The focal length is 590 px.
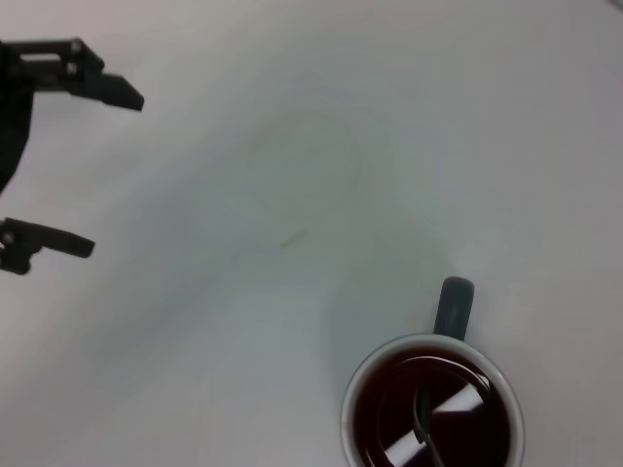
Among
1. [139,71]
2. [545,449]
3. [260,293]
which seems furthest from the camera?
[139,71]

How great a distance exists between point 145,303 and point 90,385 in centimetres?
6.2

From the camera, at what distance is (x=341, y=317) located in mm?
367

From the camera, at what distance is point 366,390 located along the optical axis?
269mm

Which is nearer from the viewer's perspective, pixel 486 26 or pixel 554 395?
pixel 554 395

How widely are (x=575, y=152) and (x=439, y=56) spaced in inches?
4.43

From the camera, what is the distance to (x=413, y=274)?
367 millimetres

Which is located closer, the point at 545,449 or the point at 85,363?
the point at 545,449

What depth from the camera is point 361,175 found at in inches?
15.53

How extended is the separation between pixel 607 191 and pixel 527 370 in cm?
12.0

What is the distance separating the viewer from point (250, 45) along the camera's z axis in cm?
44.5

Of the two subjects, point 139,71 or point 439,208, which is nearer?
point 439,208

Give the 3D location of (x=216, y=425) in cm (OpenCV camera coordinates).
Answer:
(-6.2, 11.6, 36.0)

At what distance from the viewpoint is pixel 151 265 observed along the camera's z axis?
403 millimetres

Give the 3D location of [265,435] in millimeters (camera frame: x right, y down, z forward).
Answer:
(-31, 119, 353)

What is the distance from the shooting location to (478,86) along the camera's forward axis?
0.40 meters

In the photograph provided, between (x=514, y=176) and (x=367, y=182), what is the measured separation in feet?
0.30

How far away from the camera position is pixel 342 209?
390 millimetres

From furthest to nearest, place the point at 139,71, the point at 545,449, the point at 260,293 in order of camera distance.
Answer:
the point at 139,71 → the point at 260,293 → the point at 545,449

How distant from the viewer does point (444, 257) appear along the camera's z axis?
367mm

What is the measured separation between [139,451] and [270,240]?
15.3 centimetres

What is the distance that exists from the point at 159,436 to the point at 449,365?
19.4 cm

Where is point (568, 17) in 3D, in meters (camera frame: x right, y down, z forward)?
(0.169, -0.147, 0.402)
